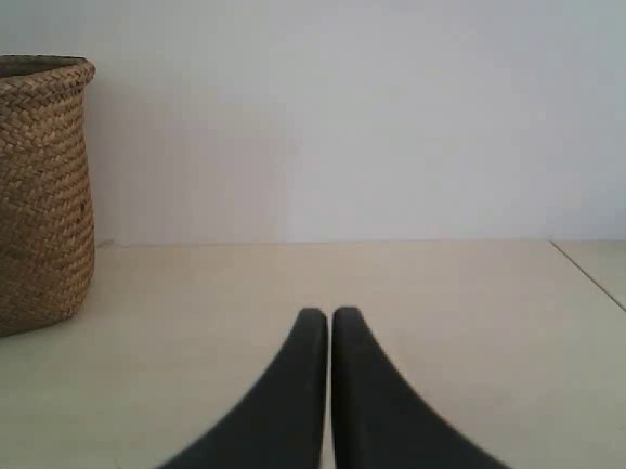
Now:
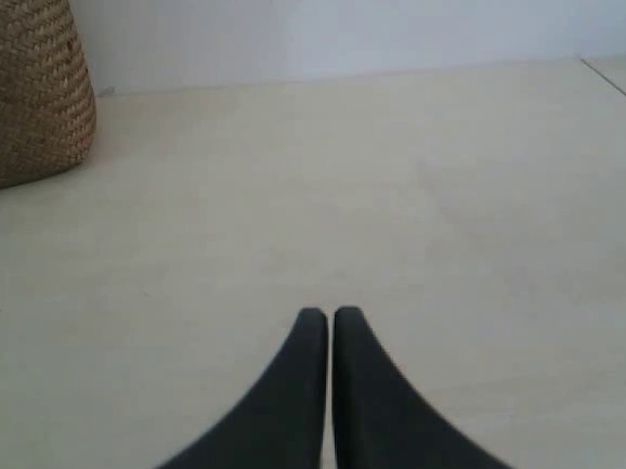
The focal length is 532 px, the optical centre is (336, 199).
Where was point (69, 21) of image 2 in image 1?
[86, 184]
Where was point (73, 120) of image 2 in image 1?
[72, 276]
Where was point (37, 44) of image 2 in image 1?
[54, 207]
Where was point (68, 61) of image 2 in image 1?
[79, 220]
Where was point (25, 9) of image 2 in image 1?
[50, 176]
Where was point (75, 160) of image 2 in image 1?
[66, 314]
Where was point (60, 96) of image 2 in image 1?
[64, 253]
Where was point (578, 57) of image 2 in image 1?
[548, 239]
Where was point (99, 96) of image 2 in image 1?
[97, 247]
